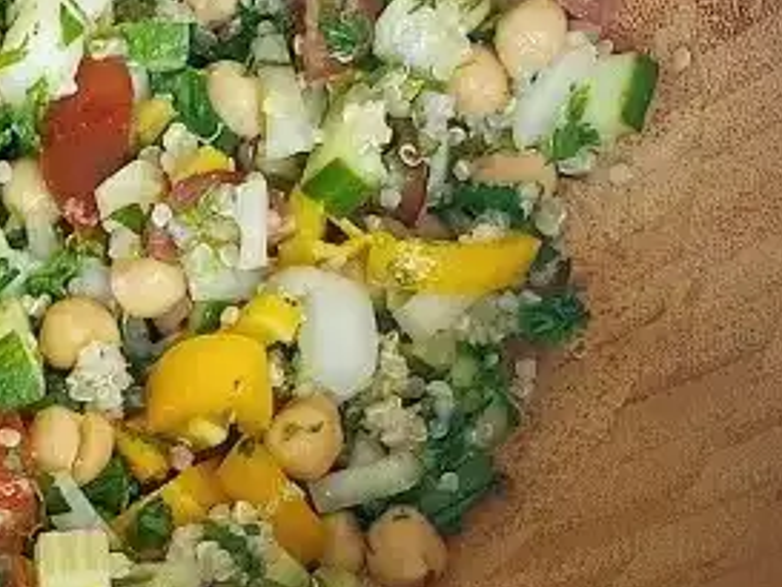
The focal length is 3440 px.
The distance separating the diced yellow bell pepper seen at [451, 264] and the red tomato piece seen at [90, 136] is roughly 56 mm.
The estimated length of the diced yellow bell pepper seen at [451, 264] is 24 mm.
